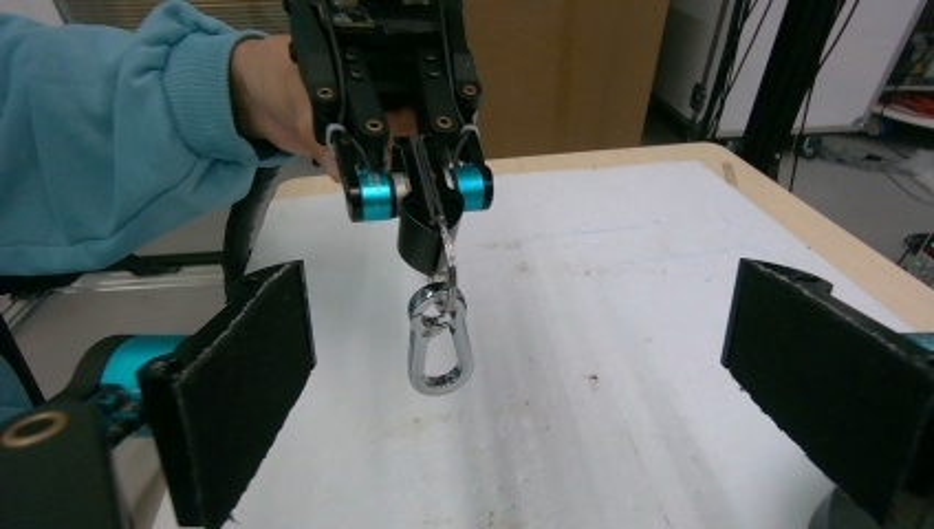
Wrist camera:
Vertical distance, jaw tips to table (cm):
18
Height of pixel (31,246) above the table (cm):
7
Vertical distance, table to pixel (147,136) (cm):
15
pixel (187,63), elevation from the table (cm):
19
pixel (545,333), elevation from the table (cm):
0
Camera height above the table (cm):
25
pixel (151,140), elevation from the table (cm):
15
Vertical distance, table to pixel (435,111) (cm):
19
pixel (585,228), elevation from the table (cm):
0
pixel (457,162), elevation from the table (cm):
18
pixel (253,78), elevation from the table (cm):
19
